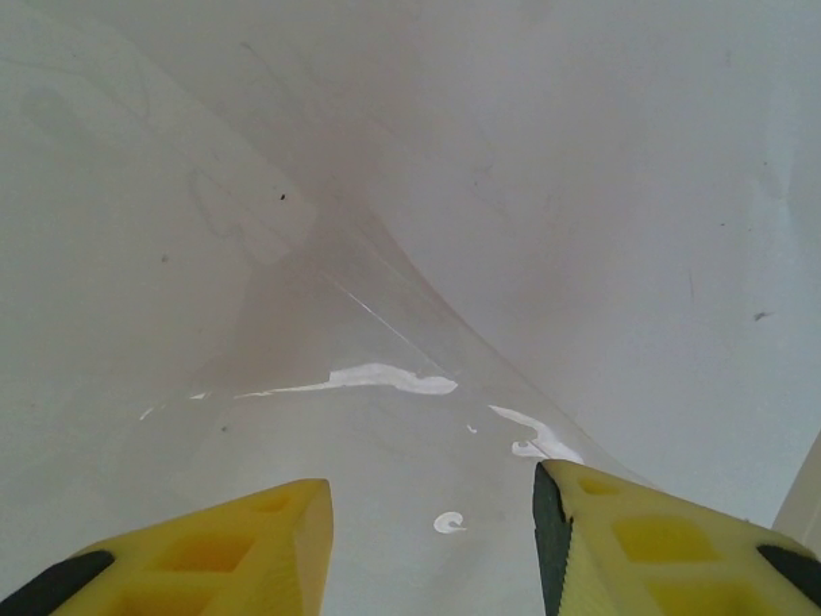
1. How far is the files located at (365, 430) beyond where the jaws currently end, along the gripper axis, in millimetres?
~29 mm
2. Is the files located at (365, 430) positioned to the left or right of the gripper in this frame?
left
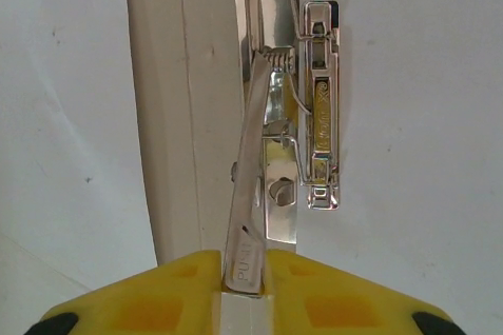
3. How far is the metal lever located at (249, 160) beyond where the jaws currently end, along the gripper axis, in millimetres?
~23 mm
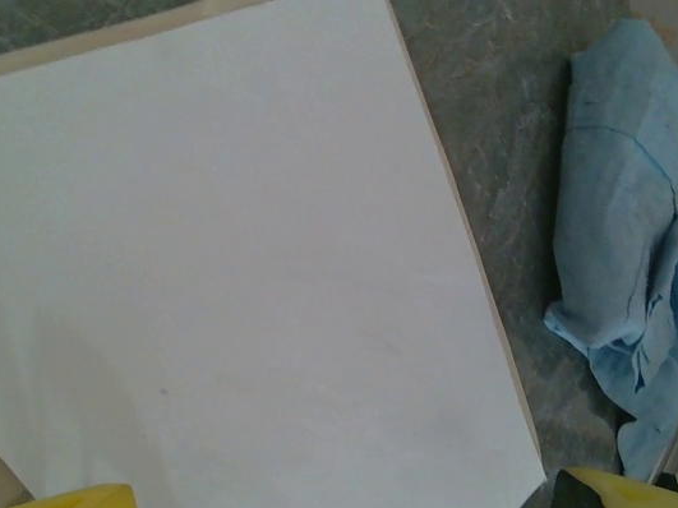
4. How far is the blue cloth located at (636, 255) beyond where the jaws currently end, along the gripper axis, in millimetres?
~206 mm
